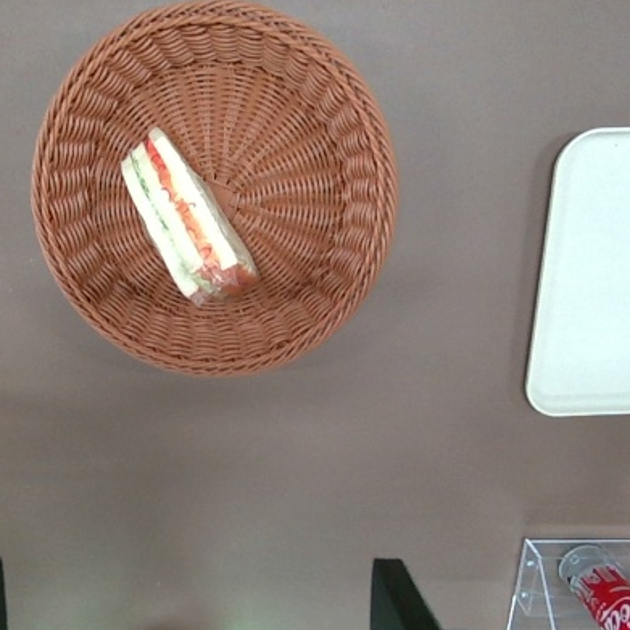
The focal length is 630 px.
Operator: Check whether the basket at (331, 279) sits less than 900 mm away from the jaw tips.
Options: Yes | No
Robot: Yes
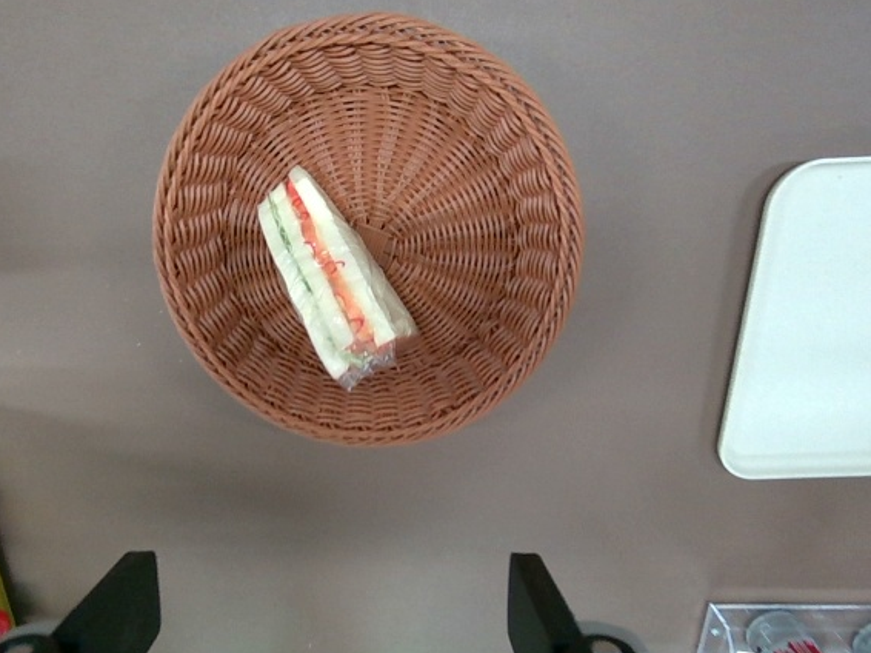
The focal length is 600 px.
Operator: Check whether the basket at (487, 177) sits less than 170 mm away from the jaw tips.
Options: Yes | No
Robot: No
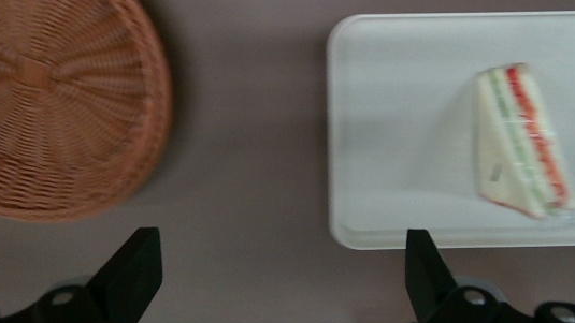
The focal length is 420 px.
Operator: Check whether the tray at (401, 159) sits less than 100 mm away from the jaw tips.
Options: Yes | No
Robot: No
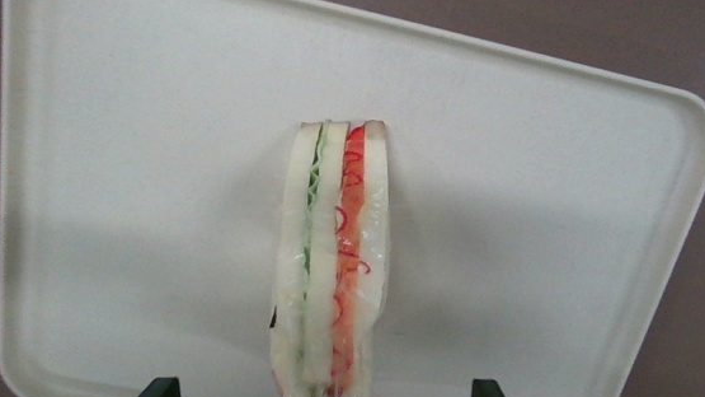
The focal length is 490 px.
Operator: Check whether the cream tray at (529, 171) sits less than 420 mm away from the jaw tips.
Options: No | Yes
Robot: Yes
